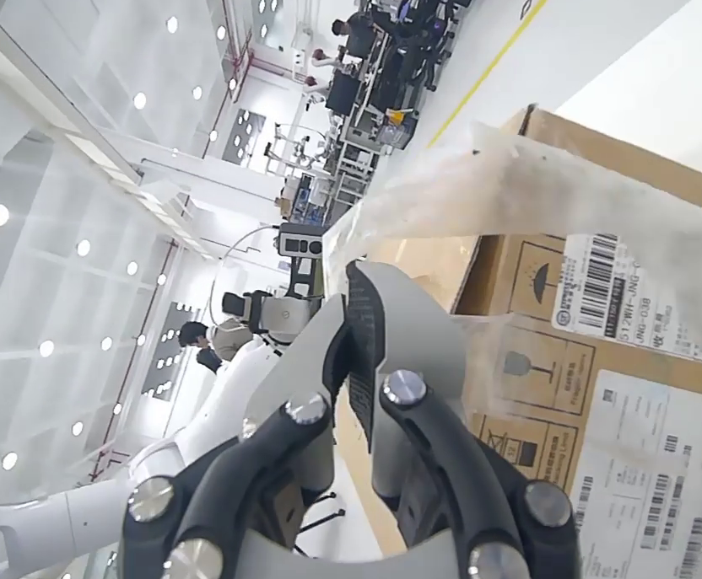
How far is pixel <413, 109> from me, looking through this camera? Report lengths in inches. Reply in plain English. Pixel <413, 109> appears at a camera distance of 178.0 inches.
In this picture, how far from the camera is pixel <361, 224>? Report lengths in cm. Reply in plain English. Pixel <361, 224> lies at roughly 19.3 centimeters from the camera.
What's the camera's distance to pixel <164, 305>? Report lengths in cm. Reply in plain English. From where the picture was taken, pixel <164, 305> is about 681.6 centimeters away.
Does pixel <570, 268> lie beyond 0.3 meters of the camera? No
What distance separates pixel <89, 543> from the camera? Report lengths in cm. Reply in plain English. Measured from the camera, pixel <89, 543> is 52.0 centimeters away.
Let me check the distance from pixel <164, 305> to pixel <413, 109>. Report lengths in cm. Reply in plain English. The straight-line distance between pixel <164, 305> and pixel <413, 109> is 504.2 centimeters.
